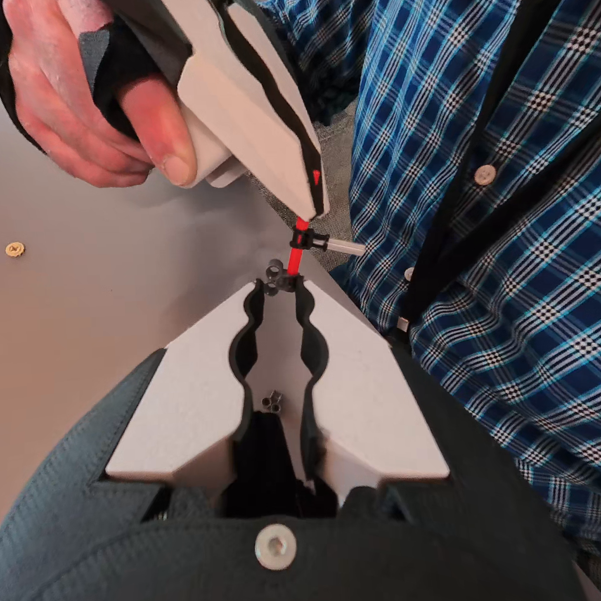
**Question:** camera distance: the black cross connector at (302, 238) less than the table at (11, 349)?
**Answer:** Yes

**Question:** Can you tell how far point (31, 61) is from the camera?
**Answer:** About 14.1 cm from the camera.

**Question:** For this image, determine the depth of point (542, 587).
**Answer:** About 4.9 cm.

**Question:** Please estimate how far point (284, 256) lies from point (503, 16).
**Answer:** Around 20.0 cm.

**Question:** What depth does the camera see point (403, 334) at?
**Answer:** 27.3 cm, roughly.

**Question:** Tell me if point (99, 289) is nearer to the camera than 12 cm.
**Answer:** No

